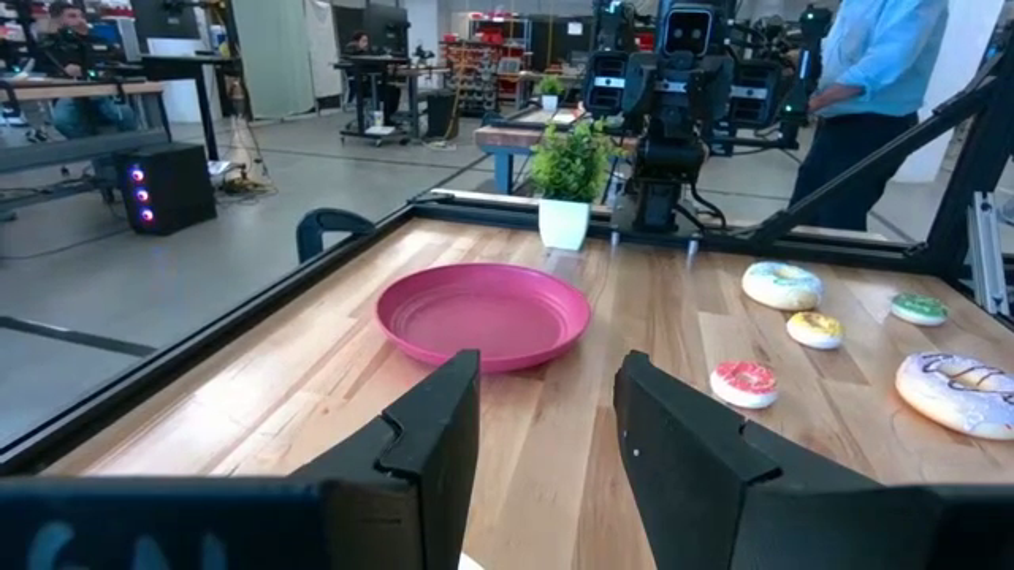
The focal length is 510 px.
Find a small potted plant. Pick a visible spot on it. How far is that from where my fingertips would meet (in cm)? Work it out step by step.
Where the fingertips would meet: pixel (558, 379), depth: about 11.0 cm
Small potted plant: pixel (572, 155), depth: about 66.6 cm
Ahead = object depth - fingertip depth = 66.6 - 11.0 = 55.6 cm
Right of the fingertips: about 7.0 cm
Down from the fingertips: about -19.3 cm
Total distance = sqrt(ahead^2 + right^2 + down^2) = sqrt(55.6^2 + 7.0^2 + (-19.3)^2) = 59.3 cm
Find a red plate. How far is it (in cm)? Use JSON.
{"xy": [501, 309], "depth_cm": 52.5}
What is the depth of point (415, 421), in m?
0.072
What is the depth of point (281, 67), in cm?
480.8
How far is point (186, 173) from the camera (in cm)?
346.0
